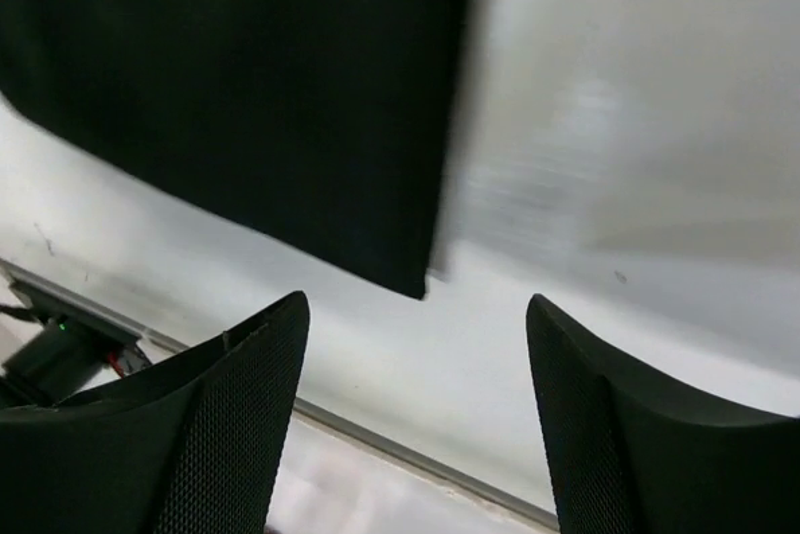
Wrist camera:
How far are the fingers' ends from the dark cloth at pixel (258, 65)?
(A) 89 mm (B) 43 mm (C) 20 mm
A
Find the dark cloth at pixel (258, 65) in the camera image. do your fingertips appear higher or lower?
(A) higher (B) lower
B
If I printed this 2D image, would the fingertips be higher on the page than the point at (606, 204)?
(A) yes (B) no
B
